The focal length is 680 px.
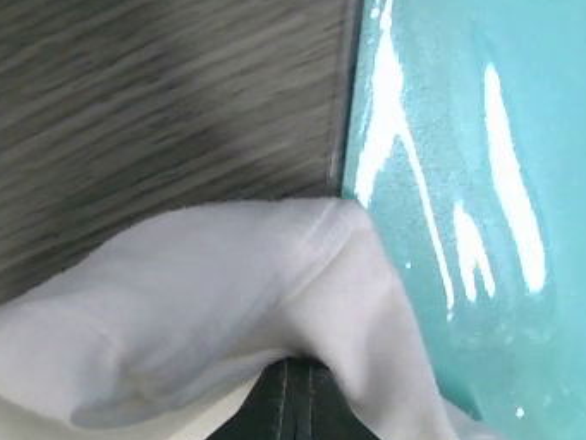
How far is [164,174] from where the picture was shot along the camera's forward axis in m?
0.133

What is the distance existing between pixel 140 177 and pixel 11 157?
2.4 cm

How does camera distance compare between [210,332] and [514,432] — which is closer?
[210,332]

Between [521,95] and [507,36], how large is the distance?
0.012 m

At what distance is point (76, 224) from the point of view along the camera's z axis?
135mm

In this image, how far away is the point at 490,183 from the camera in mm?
141

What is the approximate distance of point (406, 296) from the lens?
143 mm

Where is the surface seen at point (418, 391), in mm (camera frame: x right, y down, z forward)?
(28, 38, 146)

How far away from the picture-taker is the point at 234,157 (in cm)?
13.4

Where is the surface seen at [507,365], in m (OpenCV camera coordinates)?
(0.051, 0.034, 0.156)

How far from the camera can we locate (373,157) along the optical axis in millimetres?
137

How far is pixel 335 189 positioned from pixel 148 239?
0.039 metres

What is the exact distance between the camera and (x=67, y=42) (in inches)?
4.90

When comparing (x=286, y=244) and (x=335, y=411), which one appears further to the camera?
(x=286, y=244)

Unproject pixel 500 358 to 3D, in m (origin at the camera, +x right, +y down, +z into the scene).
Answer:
(0.049, 0.033, 0.155)

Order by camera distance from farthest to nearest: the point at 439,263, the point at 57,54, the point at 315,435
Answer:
the point at 439,263, the point at 57,54, the point at 315,435

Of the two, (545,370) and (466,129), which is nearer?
(466,129)

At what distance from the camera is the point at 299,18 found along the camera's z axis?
12.7 cm

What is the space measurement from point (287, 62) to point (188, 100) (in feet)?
0.065

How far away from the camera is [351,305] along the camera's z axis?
138 millimetres

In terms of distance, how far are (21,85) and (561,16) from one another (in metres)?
0.102

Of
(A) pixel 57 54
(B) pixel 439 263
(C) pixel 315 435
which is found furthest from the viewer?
(B) pixel 439 263
